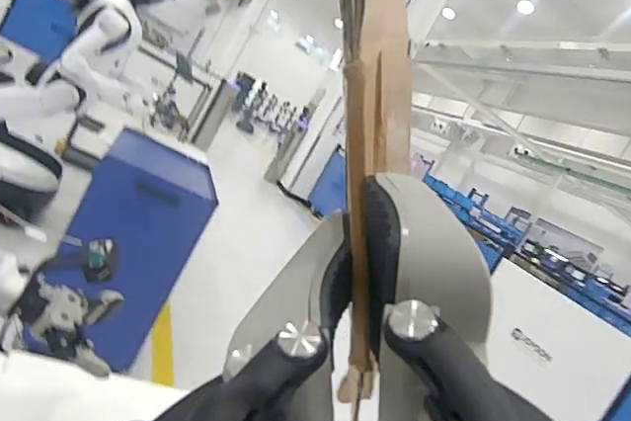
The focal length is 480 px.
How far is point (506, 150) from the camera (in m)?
6.584
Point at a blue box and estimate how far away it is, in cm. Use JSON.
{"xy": [154, 199], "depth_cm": 159.0}
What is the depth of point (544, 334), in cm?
361.3
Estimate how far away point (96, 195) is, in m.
1.502
